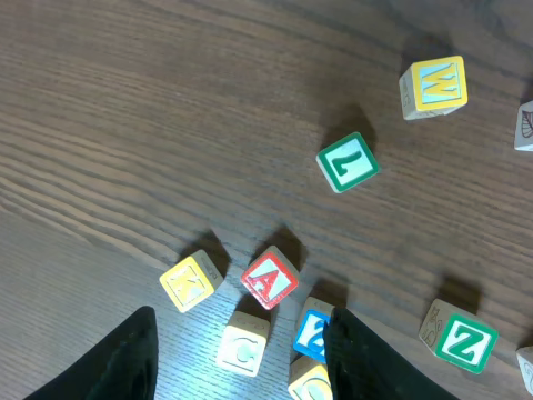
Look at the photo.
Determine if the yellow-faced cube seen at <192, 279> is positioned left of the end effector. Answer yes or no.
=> yes
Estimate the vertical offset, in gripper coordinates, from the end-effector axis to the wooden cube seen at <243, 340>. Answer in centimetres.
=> down 12.0 centimetres
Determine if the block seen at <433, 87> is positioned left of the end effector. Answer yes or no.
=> no
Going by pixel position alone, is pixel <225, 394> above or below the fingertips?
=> below
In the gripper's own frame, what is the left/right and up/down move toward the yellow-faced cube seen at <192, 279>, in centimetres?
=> left 3.1 centimetres and down 8.7 centimetres
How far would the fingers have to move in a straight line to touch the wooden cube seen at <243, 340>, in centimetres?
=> 16.1 centimetres
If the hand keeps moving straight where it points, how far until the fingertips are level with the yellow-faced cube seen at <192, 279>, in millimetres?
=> 129 millimetres
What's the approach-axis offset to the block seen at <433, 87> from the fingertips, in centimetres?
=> 15.8 centimetres
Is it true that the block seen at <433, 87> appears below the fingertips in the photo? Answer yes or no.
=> no
